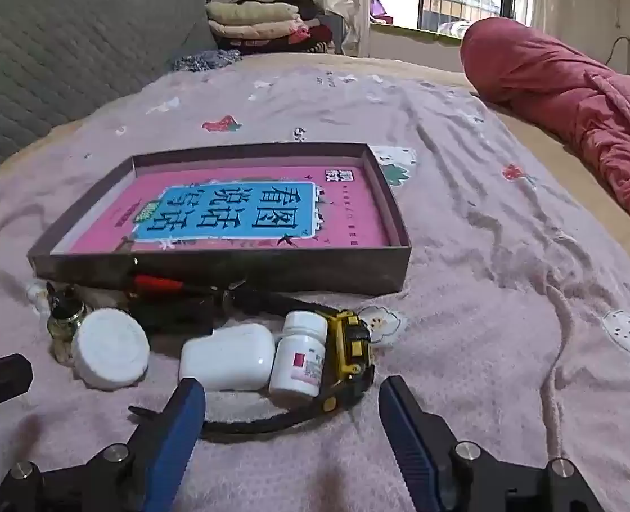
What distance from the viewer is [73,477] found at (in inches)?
2.16

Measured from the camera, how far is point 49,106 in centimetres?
65.2

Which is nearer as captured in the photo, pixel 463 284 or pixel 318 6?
pixel 463 284

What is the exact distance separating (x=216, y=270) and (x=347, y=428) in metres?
0.128

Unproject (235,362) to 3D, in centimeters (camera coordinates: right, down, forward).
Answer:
(-4.5, 6.0, 18.4)

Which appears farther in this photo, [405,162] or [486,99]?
[486,99]

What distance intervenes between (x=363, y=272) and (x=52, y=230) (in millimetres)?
278

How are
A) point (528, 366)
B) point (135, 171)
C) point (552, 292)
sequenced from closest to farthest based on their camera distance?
point (528, 366), point (552, 292), point (135, 171)

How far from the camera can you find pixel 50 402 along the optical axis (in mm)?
148

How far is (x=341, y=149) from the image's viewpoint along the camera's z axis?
0.404 meters

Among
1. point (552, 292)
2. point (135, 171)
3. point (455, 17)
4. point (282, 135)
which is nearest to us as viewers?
point (552, 292)

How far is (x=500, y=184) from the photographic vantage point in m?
0.404

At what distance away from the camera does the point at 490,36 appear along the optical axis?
29.95 inches

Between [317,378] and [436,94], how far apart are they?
0.871 m

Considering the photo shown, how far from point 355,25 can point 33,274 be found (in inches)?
109.38

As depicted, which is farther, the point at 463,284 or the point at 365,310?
the point at 463,284

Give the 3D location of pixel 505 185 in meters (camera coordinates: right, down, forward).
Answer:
(0.253, -0.099, 0.403)

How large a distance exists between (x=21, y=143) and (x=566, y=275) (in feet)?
3.384

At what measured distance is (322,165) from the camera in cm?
40.8

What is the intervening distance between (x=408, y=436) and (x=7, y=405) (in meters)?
0.234

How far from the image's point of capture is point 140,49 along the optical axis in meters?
1.013

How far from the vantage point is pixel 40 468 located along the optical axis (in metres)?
0.116

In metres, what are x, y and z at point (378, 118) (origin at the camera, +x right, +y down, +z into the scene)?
(0.118, -0.253, 0.592)
